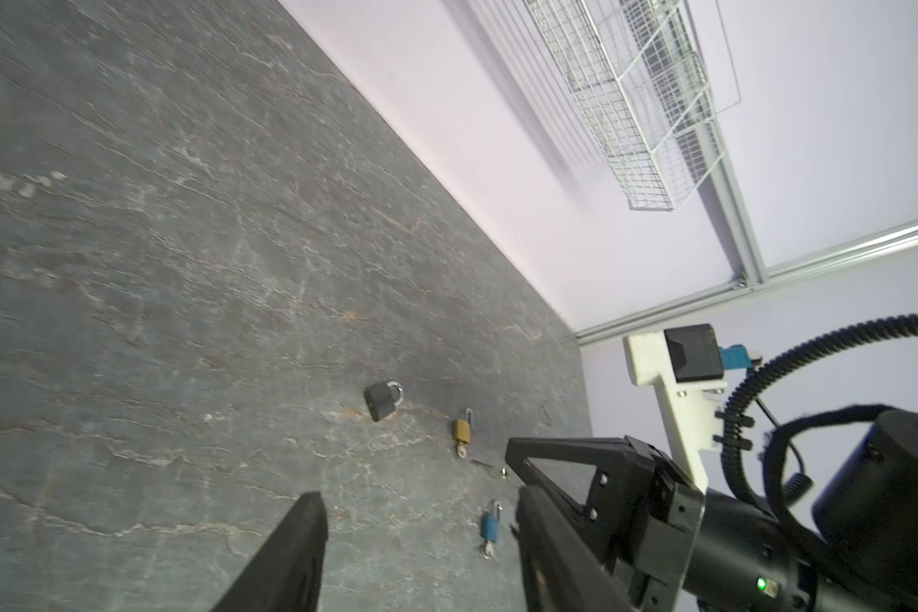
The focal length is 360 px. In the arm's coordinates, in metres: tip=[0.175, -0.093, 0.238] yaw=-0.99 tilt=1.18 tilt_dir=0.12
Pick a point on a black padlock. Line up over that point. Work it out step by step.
Black padlock: at (384, 395)
Spot straight below the gripper: (142, 525)
Error right in the image ≈ 0.189 m
Error up in the image ≈ 0.114 m
Image right, in the arm's axes = (cos(yaw), sin(yaw)) = (cos(-0.99), sin(-0.99)) = (0.549, -0.836)
Image up, in the arm's axes = (-sin(yaw), cos(yaw)) = (0.836, 0.549)
Move = error right × image right + error up × image up = 0.189 × (0.549, -0.836) + 0.114 × (0.836, 0.549) = (0.199, -0.095) m
New position = tip + move = (0.175, -0.093) + (0.199, -0.095) = (0.374, -0.188) m
Length of the move = √(0.199² + (-0.095)²) = 0.221 m
Lined up to begin with (within 0.02 m)? 0.221 ≥ 0.02, so no
